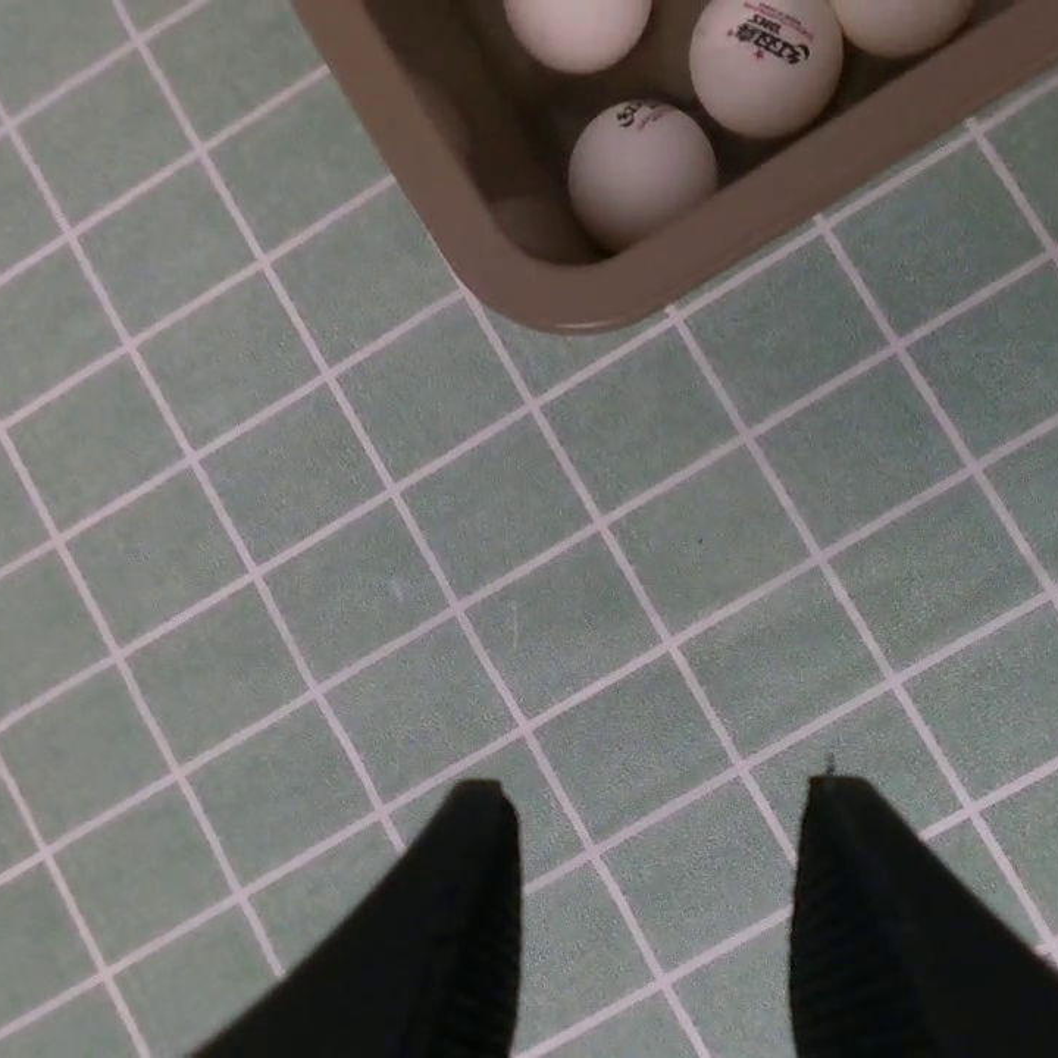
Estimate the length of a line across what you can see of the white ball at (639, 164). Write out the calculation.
True span ≈ 3.8 cm
Edges: (573, 206), (700, 126)
Span in the image = sqrt((700 - 573)^2 + (206 - 126)^2) = 150 px
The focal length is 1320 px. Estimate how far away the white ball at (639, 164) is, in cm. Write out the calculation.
Depth = focal length * true span / span in the image = 1320 * 3.8 / 150 = 33.4 cm
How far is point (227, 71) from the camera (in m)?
0.40
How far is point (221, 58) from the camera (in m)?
0.40
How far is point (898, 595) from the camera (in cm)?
36.0
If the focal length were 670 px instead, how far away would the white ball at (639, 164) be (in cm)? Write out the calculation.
Depth = focal length * true span / span in the image = 670 * 3.8 / 150 = 17.0 cm
